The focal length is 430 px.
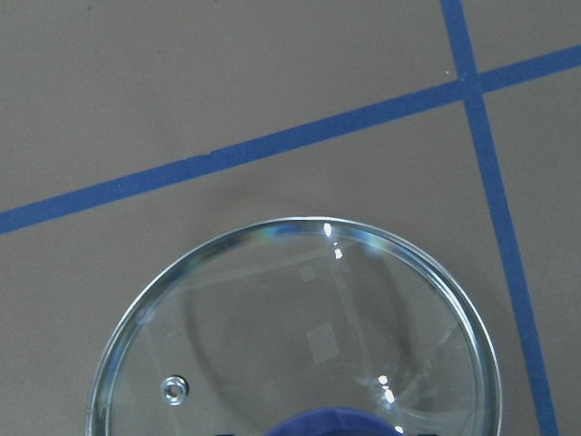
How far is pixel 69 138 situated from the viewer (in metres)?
0.206

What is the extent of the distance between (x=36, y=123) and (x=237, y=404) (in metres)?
0.167

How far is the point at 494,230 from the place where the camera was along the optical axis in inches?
8.71

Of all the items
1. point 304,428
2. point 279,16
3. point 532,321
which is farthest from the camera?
point 532,321

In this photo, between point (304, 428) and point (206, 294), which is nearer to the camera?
point (304, 428)

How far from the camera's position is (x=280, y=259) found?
8.42 inches

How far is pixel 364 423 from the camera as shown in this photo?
166 millimetres

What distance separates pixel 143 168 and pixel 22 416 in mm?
141

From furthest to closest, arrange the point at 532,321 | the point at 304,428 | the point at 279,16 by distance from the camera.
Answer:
the point at 532,321
the point at 279,16
the point at 304,428

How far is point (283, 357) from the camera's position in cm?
21.8

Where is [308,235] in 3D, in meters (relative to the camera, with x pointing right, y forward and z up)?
(0.009, 0.213, -0.009)

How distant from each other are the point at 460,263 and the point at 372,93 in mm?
97

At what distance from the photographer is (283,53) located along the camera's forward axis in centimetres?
20.7

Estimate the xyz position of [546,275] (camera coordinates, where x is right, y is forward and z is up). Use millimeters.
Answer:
(134, 226, -30)

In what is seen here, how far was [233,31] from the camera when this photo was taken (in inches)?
8.06

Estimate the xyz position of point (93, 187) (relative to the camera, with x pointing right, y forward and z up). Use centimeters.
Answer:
(-9.5, 21.0, 1.5)

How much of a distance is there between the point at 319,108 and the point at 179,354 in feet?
0.457

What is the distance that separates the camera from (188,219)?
21.3cm

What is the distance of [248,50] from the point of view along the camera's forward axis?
20.6 centimetres

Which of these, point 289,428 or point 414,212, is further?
point 414,212

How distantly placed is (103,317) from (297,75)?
0.501ft

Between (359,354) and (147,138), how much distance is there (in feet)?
0.489
